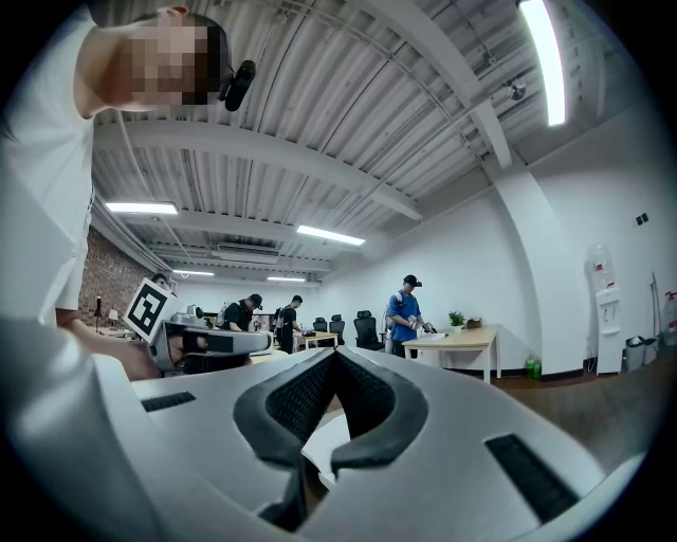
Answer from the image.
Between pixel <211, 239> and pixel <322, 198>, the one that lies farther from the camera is pixel <211, 239>.
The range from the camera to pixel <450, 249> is 2.23 m.
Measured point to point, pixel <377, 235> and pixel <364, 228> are 0.35 m apart.
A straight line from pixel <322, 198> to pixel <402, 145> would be 1.43 m long.
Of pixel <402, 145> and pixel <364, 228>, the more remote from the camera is pixel <364, 228>.
